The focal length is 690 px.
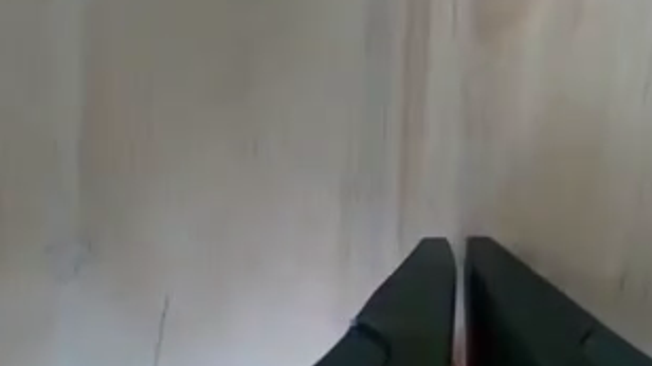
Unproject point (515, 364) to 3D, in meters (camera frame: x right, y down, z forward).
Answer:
(0.020, 0.020, 0.073)

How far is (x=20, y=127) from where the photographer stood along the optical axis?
124mm

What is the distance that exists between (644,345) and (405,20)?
0.211 feet

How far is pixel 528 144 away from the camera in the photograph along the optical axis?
0.343 ft

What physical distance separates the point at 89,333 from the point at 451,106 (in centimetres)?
7.5

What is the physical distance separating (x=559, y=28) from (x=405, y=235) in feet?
0.13

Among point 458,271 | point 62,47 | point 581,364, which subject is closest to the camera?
point 581,364

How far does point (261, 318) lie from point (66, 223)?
0.125ft

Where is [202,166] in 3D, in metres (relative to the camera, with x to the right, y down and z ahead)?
(-0.020, -0.003, 0.117)

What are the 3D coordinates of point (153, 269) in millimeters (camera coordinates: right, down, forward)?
(-29, 15, 123)

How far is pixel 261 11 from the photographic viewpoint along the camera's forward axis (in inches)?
4.35

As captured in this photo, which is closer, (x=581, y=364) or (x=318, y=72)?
(x=581, y=364)

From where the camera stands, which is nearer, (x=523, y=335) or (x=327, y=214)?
(x=523, y=335)

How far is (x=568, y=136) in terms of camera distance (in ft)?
0.34

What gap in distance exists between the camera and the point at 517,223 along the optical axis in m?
0.11

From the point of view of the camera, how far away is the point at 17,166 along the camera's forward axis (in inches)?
4.94

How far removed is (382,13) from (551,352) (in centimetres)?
6.0

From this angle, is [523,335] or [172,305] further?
[172,305]

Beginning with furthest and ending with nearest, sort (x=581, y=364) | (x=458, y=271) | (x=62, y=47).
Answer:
1. (x=62, y=47)
2. (x=458, y=271)
3. (x=581, y=364)

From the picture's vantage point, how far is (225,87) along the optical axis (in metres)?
0.11

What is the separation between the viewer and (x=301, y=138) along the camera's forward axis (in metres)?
0.11

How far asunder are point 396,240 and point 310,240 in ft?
0.05

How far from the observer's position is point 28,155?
0.409 ft
